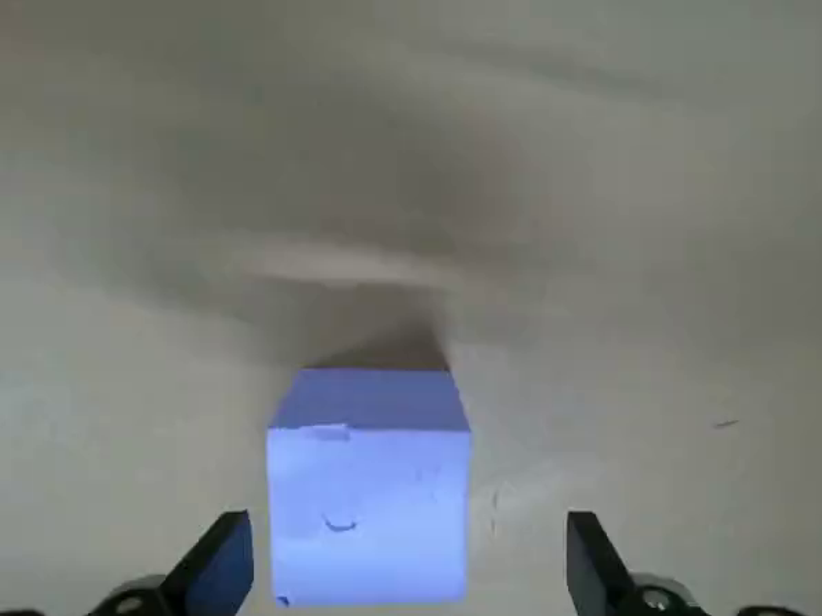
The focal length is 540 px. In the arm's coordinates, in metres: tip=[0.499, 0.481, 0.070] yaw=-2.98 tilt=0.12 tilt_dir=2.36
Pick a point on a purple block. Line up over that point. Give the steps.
Purple block: at (368, 447)
Where the gripper would land: (413, 515)
Offset right in the image ≈ -0.012 m
Offset up in the image ≈ 0.025 m
Image right, in the arm's axes = (cos(yaw), sin(yaw)) = (cos(-2.98), sin(-2.98)) = (-0.987, -0.161)
Image up, in the arm's axes = (-sin(yaw), cos(yaw)) = (0.161, -0.987)
Move = offset right · image right + offset up · image up = -0.012 · (-0.987, -0.161) + 0.025 · (0.161, -0.987) = (0.016, -0.023) m
Goal = tip + move = (0.499, 0.481) + (0.016, -0.023) = (0.515, 0.458) m
Length of the move = √(0.016² + (-0.023)²) = 0.028 m
Lined up already (within 0.02 m)? 0.028 ≥ 0.02, so no
